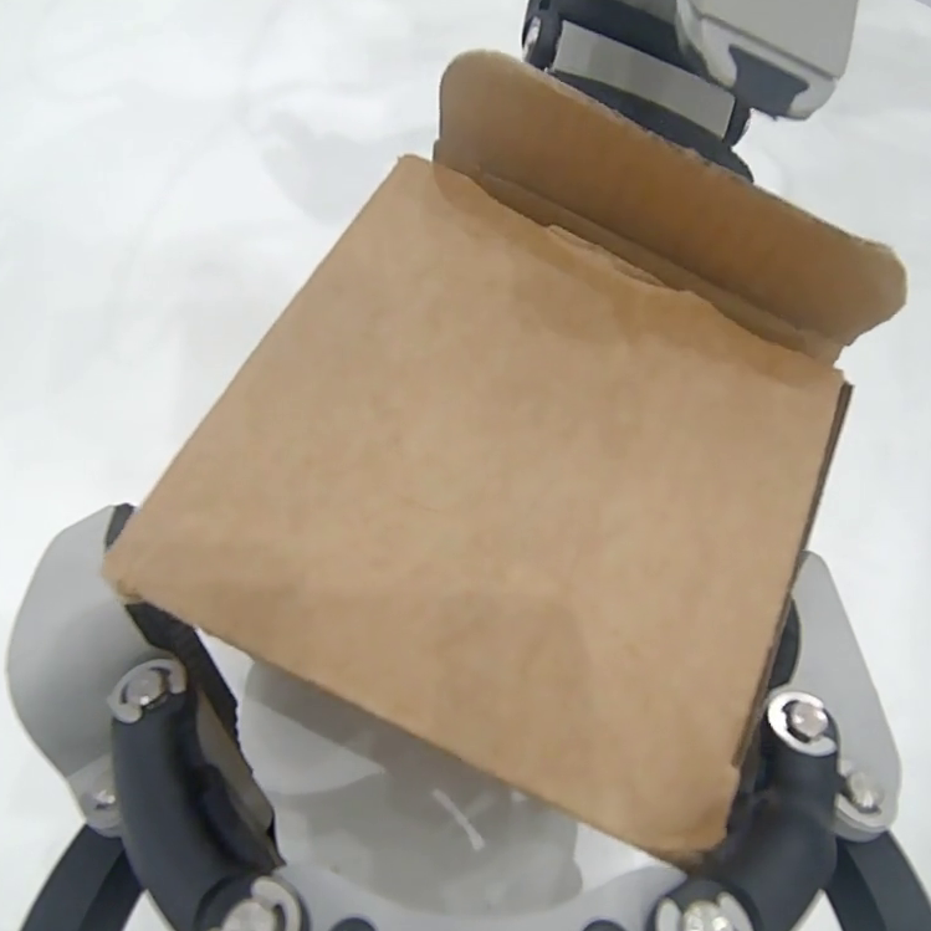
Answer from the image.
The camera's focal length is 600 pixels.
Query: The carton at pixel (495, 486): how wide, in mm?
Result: 83 mm
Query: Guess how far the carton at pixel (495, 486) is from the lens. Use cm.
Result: 8.1 cm
